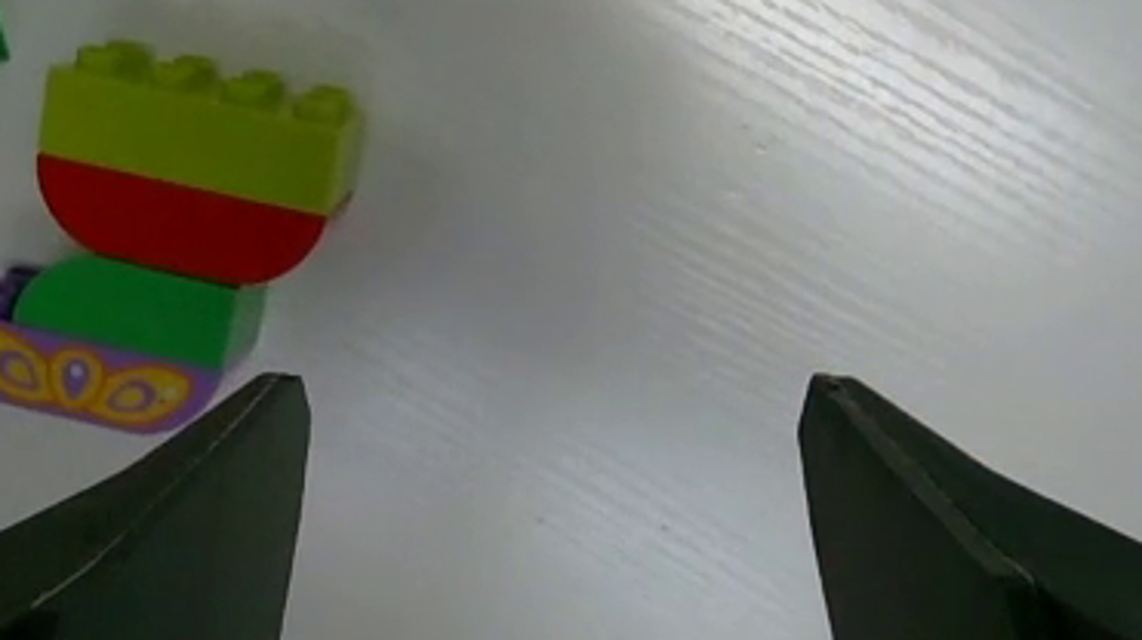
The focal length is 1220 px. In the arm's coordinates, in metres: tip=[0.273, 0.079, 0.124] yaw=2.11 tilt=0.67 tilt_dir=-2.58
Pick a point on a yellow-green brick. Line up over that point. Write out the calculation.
Yellow-green brick: at (186, 124)
Where the gripper would land: (571, 200)
Offset right in the image ~ -0.080 m
Offset up in the image ~ 0.022 m
Image right, in the arm's axes = (cos(yaw), sin(yaw)) = (cos(2.11), sin(2.11)) = (-0.513, 0.858)
Image up, in the arm's axes = (-sin(yaw), cos(yaw)) = (-0.858, -0.513)
Move = offset right * image right + offset up * image up = -0.080 * (-0.513, 0.858) + 0.022 * (-0.858, -0.513) = (0.022, -0.080) m
Target = tip + move = (0.273, 0.079) + (0.022, -0.080) = (0.295, -0.001) m
Length of the move = sqrt(0.022**2 + (-0.080)**2) = 0.083 m
Lined up before the move (within 0.02 m)? 0.083 >= 0.02, so no
